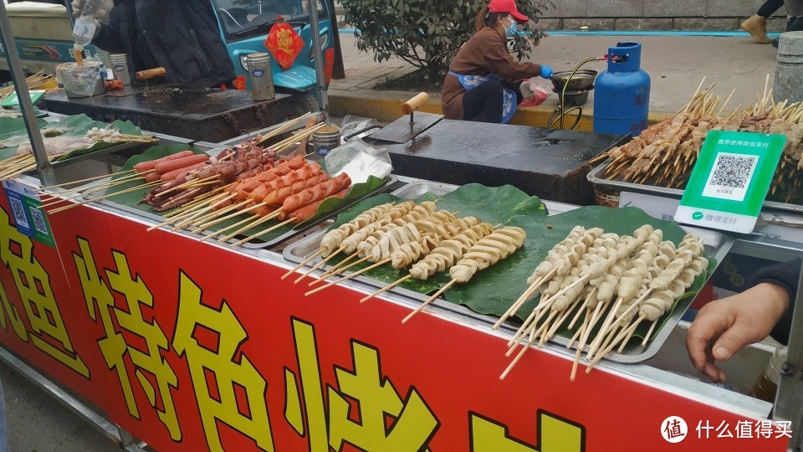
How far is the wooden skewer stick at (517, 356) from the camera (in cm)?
151.9
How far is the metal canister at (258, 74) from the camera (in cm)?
459.8
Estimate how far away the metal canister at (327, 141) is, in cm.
354.7
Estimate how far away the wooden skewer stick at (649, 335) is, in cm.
157.8
